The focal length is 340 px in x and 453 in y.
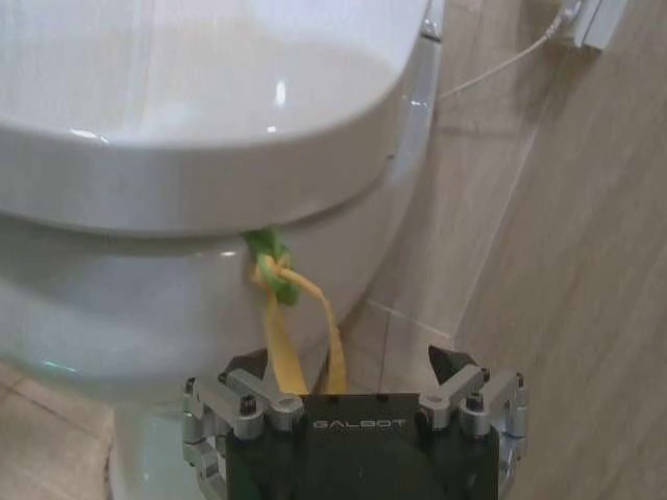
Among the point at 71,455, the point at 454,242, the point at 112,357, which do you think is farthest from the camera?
the point at 454,242

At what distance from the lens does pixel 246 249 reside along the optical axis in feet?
0.707

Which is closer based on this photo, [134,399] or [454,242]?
[134,399]

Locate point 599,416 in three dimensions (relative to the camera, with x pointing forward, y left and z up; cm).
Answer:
(36.8, -29.0, -12.9)

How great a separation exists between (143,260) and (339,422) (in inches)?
5.48

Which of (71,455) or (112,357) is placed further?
(71,455)

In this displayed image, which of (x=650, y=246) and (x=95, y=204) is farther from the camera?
(x=650, y=246)

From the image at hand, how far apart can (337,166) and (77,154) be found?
147 mm

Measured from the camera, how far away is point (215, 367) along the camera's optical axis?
0.774ft

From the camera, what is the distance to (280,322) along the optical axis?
228 mm

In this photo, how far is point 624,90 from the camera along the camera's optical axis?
477mm

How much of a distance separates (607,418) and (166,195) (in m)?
0.447

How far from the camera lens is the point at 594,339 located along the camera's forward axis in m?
0.405

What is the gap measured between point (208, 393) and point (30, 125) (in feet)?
0.396

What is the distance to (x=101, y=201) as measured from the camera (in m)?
0.167

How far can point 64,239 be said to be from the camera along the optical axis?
0.606ft

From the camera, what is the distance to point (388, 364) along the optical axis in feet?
2.560

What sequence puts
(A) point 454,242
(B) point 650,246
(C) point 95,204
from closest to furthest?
(C) point 95,204 < (B) point 650,246 < (A) point 454,242

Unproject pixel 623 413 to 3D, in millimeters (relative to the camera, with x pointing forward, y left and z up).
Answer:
(340, -293, -117)

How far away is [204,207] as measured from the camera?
18.6 cm

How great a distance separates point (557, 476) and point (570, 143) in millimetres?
412

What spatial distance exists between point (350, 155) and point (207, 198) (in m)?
0.106

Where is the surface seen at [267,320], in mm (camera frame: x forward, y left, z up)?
(229, 46, -31)
